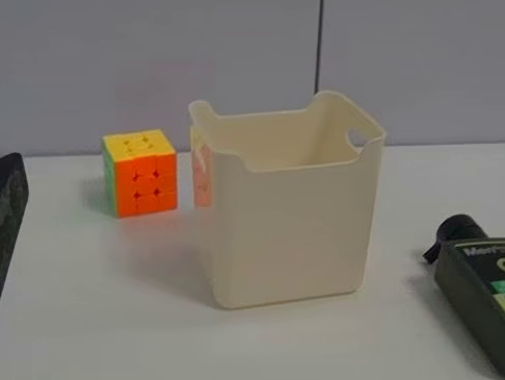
To get to the bottle at <489, 272>, must the yellow-and-orange puzzle cube at <138, 152> move right or left in the picture? right
In terms of width, is the yellow-and-orange puzzle cube at <138, 152> larger than 1 inch? Yes or no? yes
Compared to the bottle at <489, 272>, which way vertically is the yellow-and-orange puzzle cube at <138, 152> in the image, down or up? up
